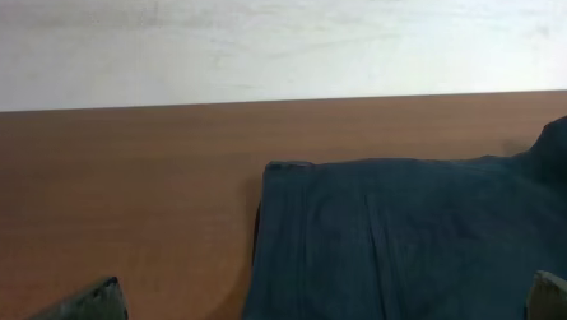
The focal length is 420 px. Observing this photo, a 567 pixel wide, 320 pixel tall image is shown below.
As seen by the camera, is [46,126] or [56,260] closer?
[56,260]

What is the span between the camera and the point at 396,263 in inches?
13.24

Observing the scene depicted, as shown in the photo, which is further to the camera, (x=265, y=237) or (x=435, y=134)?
(x=435, y=134)

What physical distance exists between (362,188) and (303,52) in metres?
0.267

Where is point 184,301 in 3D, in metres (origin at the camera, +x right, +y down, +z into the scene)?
(-0.075, 0.108, 0.328)

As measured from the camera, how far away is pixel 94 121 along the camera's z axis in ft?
2.005

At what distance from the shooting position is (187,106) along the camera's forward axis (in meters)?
0.640

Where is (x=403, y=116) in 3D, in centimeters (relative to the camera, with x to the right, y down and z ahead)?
(17.2, -6.2, 57.7)

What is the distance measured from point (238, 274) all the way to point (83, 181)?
0.237 m

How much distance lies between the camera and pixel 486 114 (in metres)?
0.573

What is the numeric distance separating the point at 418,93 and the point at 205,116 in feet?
1.083

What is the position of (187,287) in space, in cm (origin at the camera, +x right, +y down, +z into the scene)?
(-7.4, 10.1, 33.9)

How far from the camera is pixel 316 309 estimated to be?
30.6cm

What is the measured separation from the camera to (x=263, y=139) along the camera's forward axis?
1.777ft

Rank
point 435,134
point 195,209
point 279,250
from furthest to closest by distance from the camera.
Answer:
point 435,134 → point 195,209 → point 279,250

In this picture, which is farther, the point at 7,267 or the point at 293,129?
the point at 293,129

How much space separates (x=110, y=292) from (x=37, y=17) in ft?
2.008

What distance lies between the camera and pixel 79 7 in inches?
22.87

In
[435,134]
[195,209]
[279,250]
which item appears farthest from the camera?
[435,134]

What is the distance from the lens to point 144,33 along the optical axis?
0.597 m

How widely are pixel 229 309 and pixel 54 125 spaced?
1.403ft

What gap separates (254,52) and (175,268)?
35.6 centimetres

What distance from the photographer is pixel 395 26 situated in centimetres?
59.0
